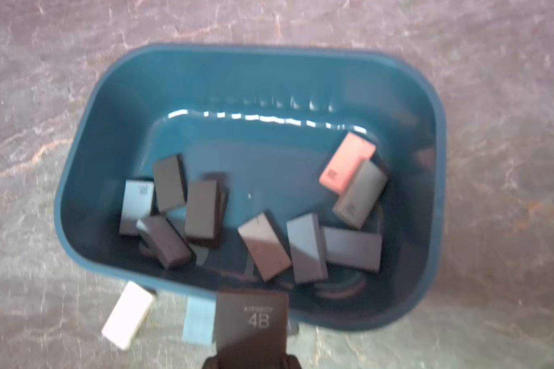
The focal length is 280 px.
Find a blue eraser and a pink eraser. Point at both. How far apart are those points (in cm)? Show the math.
Blue eraser: at (199, 316), depth ≈ 21.3 cm
Pink eraser: at (354, 151), depth ≈ 22.1 cm
Difference across the image ≈ 17.3 cm
Depth difference = 22.1 - 21.3 = 0.8 cm
Straight-line distance = sqrt(difference across the image^2 + depth difference^2) = sqrt(17.3^2 + 0.8^2) = 17.3 cm
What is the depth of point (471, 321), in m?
0.191
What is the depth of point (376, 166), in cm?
22.0
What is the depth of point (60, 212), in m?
0.188
